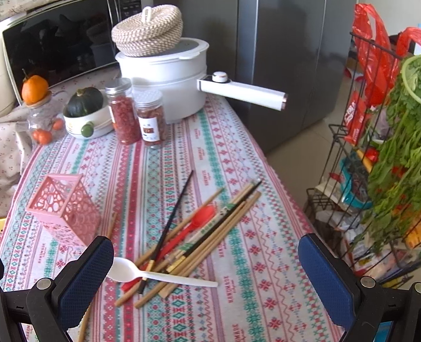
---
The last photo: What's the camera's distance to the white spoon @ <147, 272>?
About 0.258m
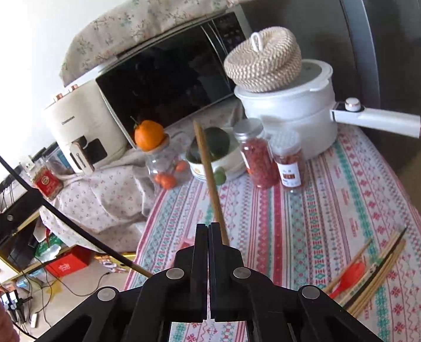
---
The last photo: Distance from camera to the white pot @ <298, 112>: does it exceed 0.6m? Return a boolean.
False
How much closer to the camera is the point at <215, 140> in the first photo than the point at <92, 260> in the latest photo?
0.432m
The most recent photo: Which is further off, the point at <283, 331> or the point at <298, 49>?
The point at <298, 49>
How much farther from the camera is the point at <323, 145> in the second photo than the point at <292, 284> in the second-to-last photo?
0.197m
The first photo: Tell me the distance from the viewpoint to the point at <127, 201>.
About 0.371m
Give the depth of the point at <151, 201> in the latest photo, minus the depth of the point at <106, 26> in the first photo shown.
0.226m
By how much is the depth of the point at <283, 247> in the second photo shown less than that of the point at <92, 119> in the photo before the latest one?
0.110m
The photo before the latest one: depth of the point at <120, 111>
About 0.429m
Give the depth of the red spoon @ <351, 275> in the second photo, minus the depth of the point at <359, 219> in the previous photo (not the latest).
-0.069m
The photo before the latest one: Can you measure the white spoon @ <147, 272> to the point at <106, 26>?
About 0.684m
